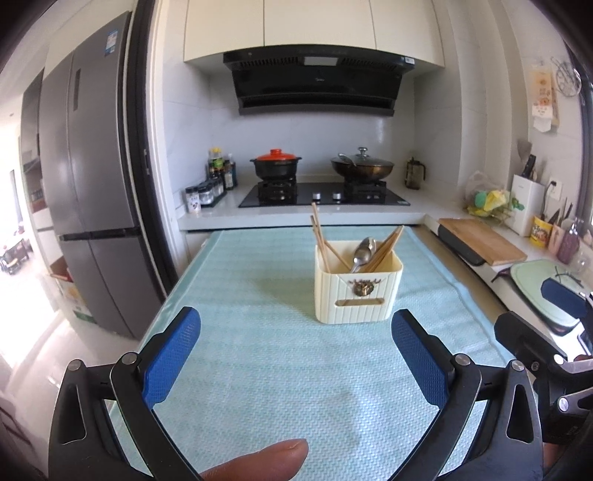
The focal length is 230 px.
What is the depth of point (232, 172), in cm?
123.0
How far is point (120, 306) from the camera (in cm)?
102.5
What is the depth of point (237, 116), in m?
1.166
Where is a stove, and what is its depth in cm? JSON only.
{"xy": [278, 192], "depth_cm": 104.7}
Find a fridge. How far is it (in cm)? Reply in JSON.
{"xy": [118, 289], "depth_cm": 96.8}
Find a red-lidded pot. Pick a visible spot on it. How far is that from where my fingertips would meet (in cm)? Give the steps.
Where the fingertips would meet: at (294, 304), depth ≈ 13.1 cm
Red-lidded pot: at (274, 166), depth ≈ 99.0 cm
Ahead = object depth − fingertip depth = 99.0 − 13.1 = 85.9 cm
Right of the fingertips ≈ -8.9 cm
Down from the fingertips ≈ -39.0 cm
Distance = √(ahead² + right² + down²) = √(85.9² + (-8.9)² + (-39.0)²) = 94.8 cm
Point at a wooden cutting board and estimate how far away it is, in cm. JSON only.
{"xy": [489, 244], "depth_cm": 52.7}
